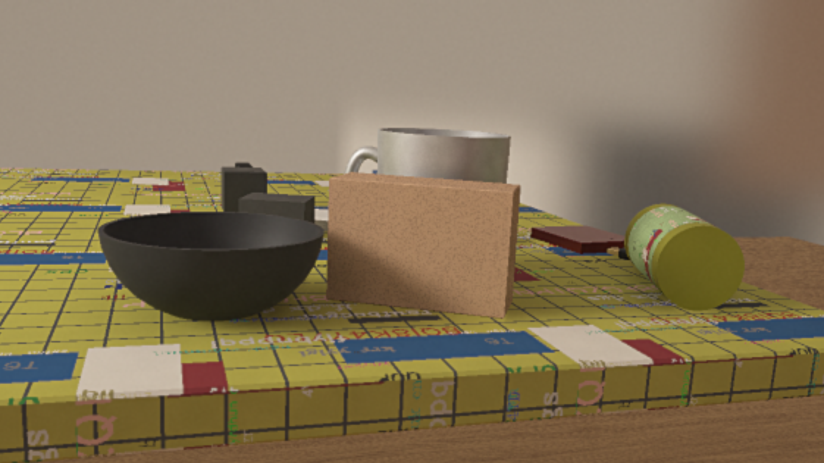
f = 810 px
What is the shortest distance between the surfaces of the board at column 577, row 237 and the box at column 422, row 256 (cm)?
20
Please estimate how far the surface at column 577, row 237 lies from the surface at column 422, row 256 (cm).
28
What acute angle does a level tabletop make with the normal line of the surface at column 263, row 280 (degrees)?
25
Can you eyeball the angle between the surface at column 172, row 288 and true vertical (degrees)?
30
